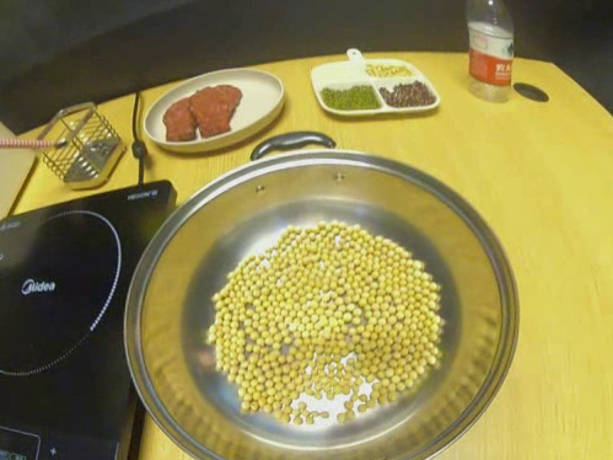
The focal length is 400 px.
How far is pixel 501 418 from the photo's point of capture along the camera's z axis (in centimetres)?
25.0

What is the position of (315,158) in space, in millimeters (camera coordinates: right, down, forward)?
(10, -69, 329)

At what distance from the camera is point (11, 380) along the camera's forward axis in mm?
252

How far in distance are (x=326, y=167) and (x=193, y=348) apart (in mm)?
199

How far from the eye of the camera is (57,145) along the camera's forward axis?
1.334 ft

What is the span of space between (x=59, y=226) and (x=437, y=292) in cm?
38.0

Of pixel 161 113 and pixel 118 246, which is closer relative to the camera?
pixel 118 246

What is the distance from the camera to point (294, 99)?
56.2cm

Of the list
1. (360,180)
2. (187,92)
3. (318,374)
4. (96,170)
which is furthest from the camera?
(187,92)

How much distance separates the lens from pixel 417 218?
317 millimetres

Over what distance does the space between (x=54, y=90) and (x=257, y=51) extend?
0.387 m

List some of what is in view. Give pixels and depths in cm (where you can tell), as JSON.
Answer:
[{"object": "black cable", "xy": [136, 123]}, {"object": "black induction cooktop", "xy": [41, 336], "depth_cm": 28.1}]

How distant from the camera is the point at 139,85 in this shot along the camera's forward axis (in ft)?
2.158

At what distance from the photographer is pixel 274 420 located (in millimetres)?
247

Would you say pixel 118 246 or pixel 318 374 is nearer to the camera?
pixel 318 374

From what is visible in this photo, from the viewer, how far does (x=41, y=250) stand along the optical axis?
350mm

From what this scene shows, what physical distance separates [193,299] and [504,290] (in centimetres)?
23.9

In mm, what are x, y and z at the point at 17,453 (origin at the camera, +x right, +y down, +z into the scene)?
(-230, 203, 207)
